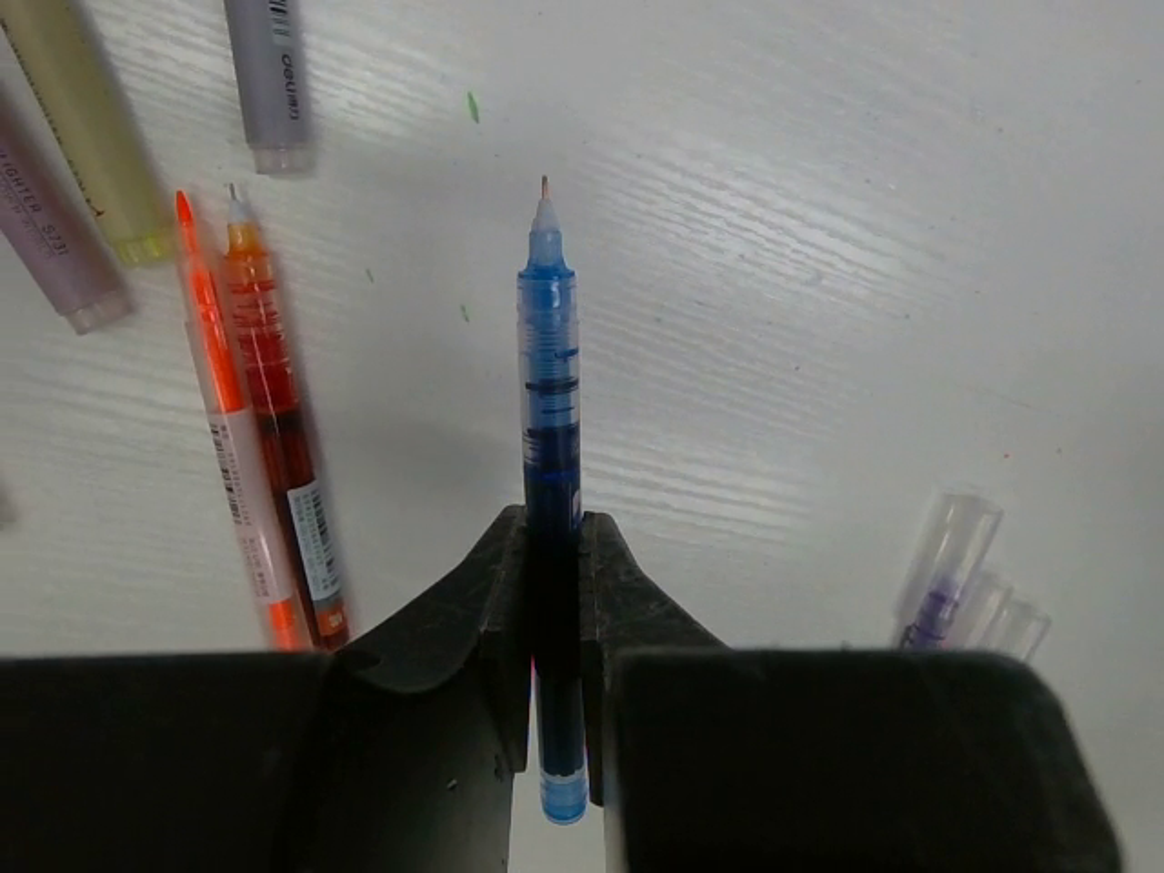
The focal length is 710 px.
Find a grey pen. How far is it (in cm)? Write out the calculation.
Pixel: (264, 26)
Edges: (238, 89), (303, 82)
Span in pixels = √((303 − 238)² + (89 − 82)²) = 65 px
Actual span ≈ 1.2 cm
Depth = focal length × actual span / span in pixels = 710 × 1.2 / 65 = 13.1 cm
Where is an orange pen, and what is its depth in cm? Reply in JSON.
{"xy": [208, 328], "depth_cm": 14.7}
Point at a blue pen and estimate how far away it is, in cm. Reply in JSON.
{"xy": [548, 308], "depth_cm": 11.0}
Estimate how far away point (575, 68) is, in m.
0.149
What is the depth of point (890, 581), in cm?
21.4
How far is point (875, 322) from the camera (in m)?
0.184
